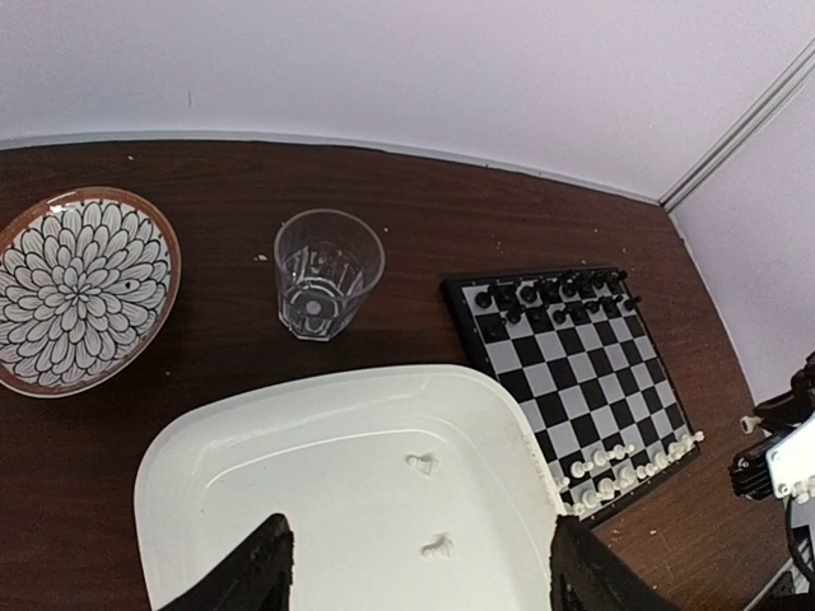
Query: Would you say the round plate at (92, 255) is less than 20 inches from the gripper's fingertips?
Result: Yes.
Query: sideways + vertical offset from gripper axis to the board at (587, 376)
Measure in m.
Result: 0.18 to the right, 0.15 down
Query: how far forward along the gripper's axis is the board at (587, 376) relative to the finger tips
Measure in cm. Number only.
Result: 31
